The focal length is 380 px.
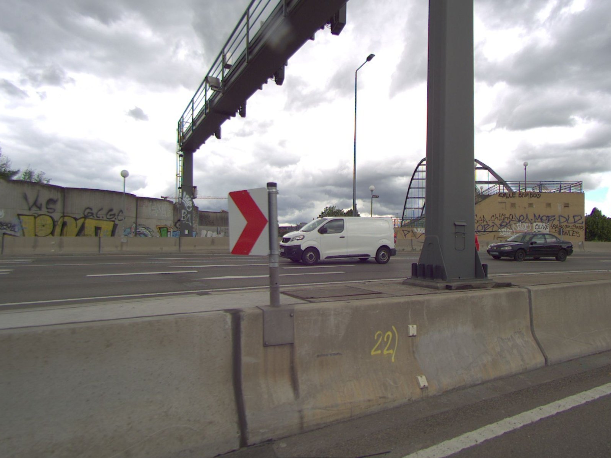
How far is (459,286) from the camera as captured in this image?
4.21 meters

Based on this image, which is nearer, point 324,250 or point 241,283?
point 241,283

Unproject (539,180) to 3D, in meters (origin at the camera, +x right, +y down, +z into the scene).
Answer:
(18.95, -3.79, 29.84)

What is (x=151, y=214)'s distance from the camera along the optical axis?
28.2 m

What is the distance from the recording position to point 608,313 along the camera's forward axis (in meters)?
5.21

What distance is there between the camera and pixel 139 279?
965cm

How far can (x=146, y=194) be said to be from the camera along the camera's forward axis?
27919mm

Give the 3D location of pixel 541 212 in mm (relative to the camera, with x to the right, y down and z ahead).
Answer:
(19040, -1289, 29713)

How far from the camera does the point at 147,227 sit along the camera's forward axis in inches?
1101

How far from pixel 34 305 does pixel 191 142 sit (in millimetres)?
13885

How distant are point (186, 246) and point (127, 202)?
359 inches

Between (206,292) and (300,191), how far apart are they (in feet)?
19.3

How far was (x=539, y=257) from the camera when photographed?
19.0 metres

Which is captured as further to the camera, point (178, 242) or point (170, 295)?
point (178, 242)

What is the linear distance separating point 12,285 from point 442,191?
9.37 m

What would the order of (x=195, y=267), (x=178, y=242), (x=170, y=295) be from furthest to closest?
(x=178, y=242) → (x=195, y=267) → (x=170, y=295)

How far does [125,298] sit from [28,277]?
4144 mm

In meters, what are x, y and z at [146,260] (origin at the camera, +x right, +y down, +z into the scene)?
(-5.94, 1.14, 14.26)

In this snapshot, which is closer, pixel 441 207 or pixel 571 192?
pixel 441 207

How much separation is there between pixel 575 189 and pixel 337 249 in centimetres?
2522

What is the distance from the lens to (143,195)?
91.2ft

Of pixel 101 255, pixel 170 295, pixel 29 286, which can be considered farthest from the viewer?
pixel 101 255

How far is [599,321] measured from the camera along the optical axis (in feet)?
16.5
